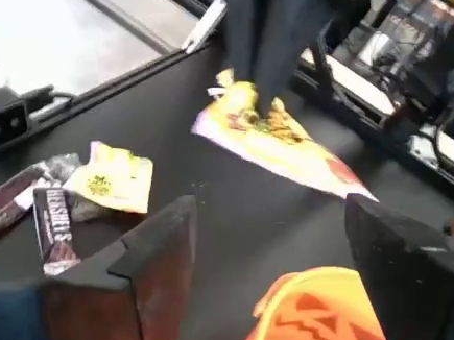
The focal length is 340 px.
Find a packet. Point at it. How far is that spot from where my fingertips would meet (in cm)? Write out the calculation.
Where the fingertips would meet: pixel (269, 214), depth ≈ 10.9 cm
Packet: pixel (111, 180), depth ≈ 33.5 cm
Ahead = object depth - fingertip depth = 33.5 - 10.9 = 22.6 cm
Right of the fingertips ≈ -13.5 cm
Down from the fingertips ≈ 0.6 cm
Distance = √(ahead² + right² + down²) = √(22.6² + (-13.5)² + 0.6²) = 26.3 cm
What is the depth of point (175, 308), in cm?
8.3
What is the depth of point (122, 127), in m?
0.41
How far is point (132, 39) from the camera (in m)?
1.90
